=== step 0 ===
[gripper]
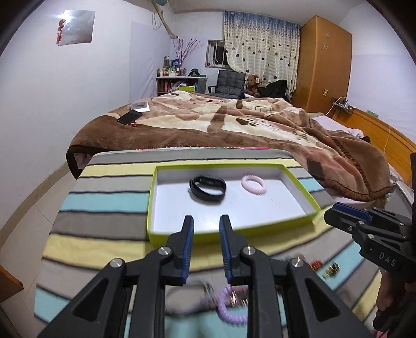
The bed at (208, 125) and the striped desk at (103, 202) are 65.5 centimeters apart.
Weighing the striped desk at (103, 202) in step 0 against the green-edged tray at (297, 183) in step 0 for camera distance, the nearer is the striped desk.
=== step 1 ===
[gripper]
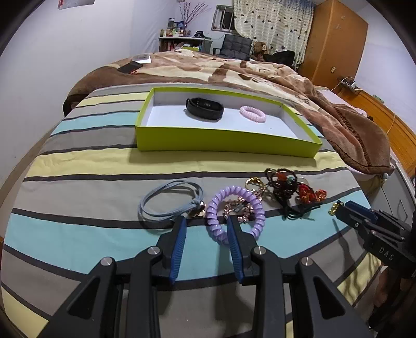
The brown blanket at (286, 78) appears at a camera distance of 94.2 centimeters.
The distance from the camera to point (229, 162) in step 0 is 38.2 centimeters.
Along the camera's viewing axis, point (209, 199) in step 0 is 27.0 centimeters out.
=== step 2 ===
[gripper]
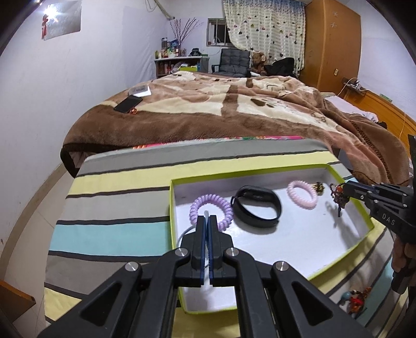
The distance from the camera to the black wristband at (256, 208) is 20.0 centimeters.
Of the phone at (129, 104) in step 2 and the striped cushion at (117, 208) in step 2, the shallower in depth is the striped cushion.
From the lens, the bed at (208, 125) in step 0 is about 78.3 centimeters away.
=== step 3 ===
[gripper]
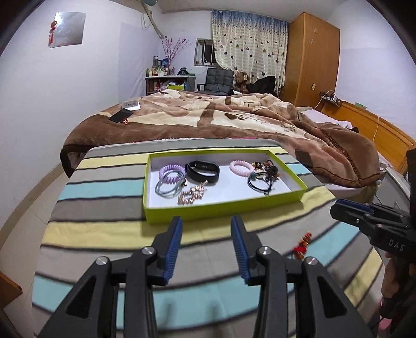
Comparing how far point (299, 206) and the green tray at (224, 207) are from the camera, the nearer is the green tray at (224, 207).
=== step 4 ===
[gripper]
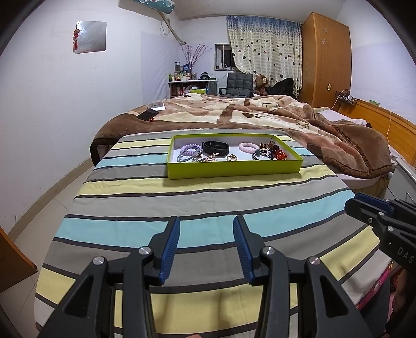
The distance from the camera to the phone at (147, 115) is 88.7 centimeters.
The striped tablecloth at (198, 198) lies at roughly 24.7 centimeters from the camera.
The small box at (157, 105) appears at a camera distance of 99.6 centimeters.
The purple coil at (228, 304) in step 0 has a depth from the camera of 13.8 centimeters.
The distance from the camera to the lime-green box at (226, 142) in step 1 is 18.6 centimeters.
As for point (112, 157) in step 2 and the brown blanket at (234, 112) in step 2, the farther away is the brown blanket at (234, 112) in step 2.
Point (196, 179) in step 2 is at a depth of 20.0 centimeters.
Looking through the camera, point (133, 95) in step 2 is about 68.7 centimeters away.
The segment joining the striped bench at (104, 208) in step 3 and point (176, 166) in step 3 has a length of 16.0 centimeters.
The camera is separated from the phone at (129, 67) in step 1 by 61.5 centimeters.
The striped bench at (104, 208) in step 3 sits 21.7 centimeters from the camera.
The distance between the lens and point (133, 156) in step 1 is 17.1 centimeters.
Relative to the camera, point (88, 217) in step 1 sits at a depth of 11.4 centimeters.
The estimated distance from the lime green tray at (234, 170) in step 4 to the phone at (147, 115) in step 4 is 81.9 centimeters.
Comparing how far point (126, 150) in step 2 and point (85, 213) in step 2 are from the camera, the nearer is point (85, 213) in step 2.
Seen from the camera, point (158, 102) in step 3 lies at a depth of 101.9 centimeters.
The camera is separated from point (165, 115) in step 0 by 81.0 centimeters.
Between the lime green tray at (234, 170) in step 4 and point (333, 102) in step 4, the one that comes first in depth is the lime green tray at (234, 170) in step 4.
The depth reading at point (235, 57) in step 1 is 184.8 centimeters.
